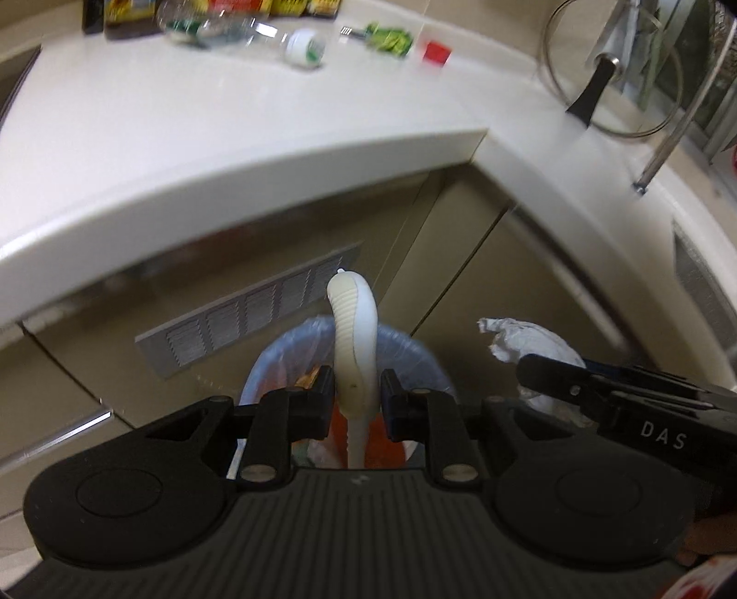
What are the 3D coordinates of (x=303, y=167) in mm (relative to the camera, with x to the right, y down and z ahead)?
(-30, -67, 175)

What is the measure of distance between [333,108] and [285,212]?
7.8 centimetres

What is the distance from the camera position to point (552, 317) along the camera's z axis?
311 mm

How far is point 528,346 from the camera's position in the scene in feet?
0.56

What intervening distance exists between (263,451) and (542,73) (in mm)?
904

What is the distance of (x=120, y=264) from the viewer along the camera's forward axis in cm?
13.5

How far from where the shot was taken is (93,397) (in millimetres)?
218

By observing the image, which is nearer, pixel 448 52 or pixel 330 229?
pixel 330 229

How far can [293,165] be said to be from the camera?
0.17 m

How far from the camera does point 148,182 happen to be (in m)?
0.12

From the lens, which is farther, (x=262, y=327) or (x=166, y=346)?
(x=262, y=327)

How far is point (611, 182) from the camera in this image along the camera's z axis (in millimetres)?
330

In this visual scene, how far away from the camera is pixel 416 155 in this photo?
0.768 feet

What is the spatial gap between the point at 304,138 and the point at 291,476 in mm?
165

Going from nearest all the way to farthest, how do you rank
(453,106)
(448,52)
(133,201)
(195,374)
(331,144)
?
(133,201) < (331,144) < (453,106) < (195,374) < (448,52)

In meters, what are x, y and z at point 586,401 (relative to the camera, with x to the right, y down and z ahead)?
(0.103, 0.049, 0.125)

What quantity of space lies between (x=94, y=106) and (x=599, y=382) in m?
0.34

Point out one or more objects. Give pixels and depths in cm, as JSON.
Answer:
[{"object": "white handle", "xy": [352, 341], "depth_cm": 15.1}]
